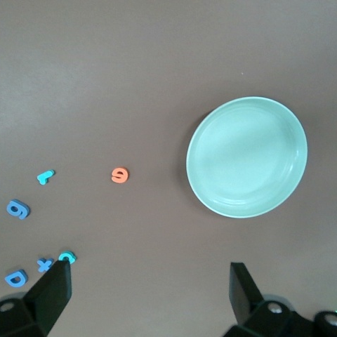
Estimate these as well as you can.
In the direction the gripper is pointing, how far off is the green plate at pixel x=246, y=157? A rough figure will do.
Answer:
Approx. 29 centimeters.
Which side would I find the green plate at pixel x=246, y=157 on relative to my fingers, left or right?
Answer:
Right.
